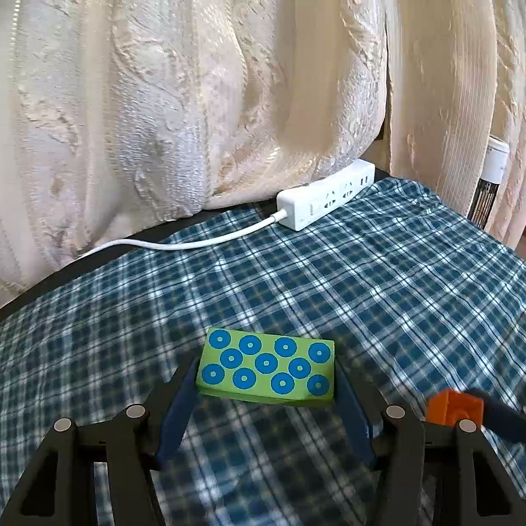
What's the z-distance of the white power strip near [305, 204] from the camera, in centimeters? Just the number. 29.3
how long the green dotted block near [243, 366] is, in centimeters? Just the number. 5.9
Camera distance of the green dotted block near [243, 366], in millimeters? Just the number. 110
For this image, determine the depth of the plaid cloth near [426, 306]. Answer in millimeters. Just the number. 210
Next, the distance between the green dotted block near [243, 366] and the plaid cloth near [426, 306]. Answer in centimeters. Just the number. 18.7
